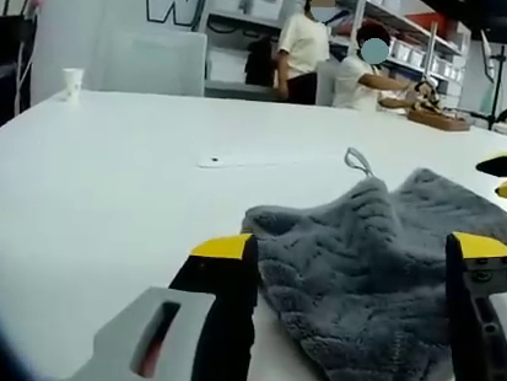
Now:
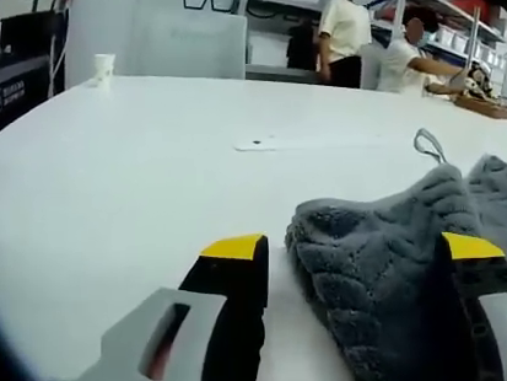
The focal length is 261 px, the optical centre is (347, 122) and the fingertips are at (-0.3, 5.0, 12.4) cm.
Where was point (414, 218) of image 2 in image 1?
[344, 221]
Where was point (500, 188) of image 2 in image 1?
[429, 197]
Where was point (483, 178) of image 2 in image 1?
[413, 189]
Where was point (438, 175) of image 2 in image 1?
[365, 186]
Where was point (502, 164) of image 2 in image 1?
[433, 175]
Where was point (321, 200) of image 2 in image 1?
[264, 207]
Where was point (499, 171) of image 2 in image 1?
[429, 182]
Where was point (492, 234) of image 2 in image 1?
[413, 235]
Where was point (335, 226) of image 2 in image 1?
[274, 226]
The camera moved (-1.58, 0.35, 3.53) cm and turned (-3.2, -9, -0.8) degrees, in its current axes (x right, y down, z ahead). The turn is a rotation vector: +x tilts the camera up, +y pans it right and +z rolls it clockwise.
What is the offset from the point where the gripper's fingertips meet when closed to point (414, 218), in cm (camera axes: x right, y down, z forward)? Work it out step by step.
Match in image 1: (344, 221)
Lens distortion: too large to triangulate
Depth by eye ≈ 13.9 cm
Right of the camera ≈ 3.8 cm
Down from the camera ≈ 5.5 cm
From the fingertips = (right, down, depth) − fingertips = (3.8, 5.5, 13.9) − (-0.3, 5.0, 12.4) = (4.1, 0.5, 1.5) cm
Between the fingers? maybe
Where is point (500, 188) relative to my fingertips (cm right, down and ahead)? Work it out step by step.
Match in image 1: (429, 197)
Lens distortion: too large to triangulate
Depth by eye ≈ 19.8 cm
Right of the camera ≈ 13.6 cm
Down from the camera ≈ 5.9 cm
From the fingertips = (right, down, depth) − fingertips = (13.6, 5.9, 19.8) − (-0.3, 5.0, 12.4) = (13.9, 0.9, 7.4) cm
Between the fingers? no
